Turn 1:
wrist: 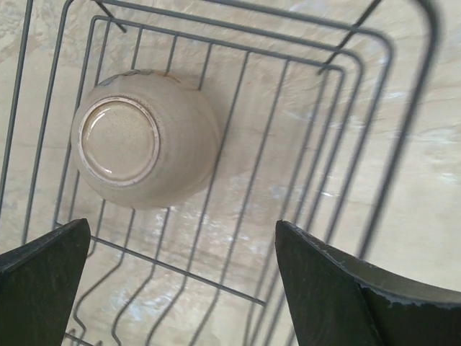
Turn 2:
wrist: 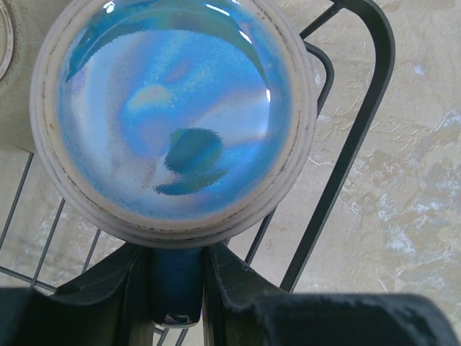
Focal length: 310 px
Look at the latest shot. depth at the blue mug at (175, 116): 8.9 centimeters
